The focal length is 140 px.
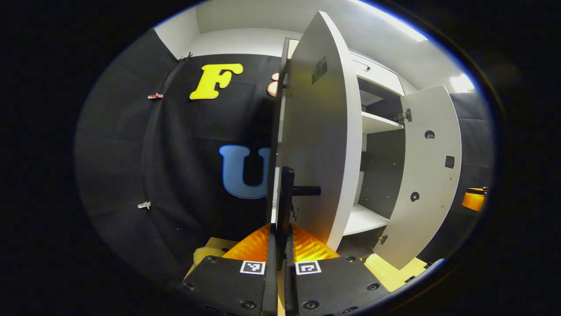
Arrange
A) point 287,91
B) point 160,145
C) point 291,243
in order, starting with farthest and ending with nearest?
point 160,145 → point 287,91 → point 291,243

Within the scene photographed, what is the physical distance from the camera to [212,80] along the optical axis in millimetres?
647

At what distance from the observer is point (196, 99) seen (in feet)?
2.098

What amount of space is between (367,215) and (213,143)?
89.3cm

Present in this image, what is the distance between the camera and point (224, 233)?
0.735 metres

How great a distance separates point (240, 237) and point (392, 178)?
93.6 centimetres

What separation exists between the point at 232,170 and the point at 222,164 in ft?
0.216

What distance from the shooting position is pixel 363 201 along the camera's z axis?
671 millimetres

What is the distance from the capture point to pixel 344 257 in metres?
0.061

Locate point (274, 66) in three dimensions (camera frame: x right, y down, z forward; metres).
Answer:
(-0.034, -0.706, 0.729)

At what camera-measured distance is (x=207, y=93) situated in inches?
25.55

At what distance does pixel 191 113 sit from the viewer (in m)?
0.642

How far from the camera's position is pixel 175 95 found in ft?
1.962

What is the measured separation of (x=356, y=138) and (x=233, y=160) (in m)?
0.685

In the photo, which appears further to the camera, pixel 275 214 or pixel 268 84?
pixel 268 84

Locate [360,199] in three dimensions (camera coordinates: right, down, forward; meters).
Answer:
(0.479, 0.263, 0.698)

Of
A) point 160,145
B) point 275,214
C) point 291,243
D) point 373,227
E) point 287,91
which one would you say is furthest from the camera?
point 160,145

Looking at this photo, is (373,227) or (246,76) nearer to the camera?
(373,227)

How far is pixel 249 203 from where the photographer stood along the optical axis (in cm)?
74.4

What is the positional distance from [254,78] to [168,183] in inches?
35.05

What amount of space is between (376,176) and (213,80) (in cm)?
110.0

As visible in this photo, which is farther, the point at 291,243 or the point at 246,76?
the point at 246,76

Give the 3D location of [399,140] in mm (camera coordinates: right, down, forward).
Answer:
(512, -96, 434)
